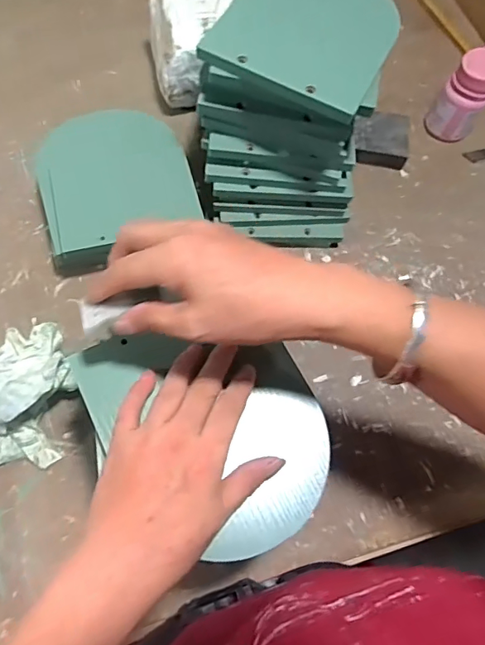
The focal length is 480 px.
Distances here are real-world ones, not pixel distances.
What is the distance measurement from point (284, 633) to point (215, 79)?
0.411 meters

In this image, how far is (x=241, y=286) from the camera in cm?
26.7

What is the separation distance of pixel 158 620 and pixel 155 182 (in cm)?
42.4

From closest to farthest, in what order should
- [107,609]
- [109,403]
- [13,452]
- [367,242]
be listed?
[107,609] < [109,403] < [13,452] < [367,242]

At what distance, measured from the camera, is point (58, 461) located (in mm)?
455

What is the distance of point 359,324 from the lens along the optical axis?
0.270 meters

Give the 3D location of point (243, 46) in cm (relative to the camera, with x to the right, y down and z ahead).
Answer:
(0.1, -23.9, 40.9)

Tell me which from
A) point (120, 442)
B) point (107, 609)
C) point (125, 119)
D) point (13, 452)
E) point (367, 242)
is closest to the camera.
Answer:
point (107, 609)

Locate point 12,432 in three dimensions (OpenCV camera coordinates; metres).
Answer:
(-0.213, 0.101, 0.442)

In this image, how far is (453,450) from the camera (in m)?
0.503

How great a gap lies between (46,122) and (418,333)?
544 mm

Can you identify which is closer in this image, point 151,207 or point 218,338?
point 218,338

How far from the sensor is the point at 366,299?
275mm

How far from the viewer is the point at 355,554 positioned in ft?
1.507

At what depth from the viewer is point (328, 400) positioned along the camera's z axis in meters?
0.512

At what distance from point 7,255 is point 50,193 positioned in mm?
89

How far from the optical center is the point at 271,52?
41.0cm

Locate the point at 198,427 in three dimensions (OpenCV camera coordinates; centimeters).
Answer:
(-2.8, 6.6, 30.5)

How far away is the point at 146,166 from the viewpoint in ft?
1.728

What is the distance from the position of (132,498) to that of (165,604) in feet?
0.663

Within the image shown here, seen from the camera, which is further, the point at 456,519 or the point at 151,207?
the point at 151,207

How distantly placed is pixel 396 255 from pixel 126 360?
0.377 metres

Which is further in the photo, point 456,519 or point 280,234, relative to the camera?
point 280,234
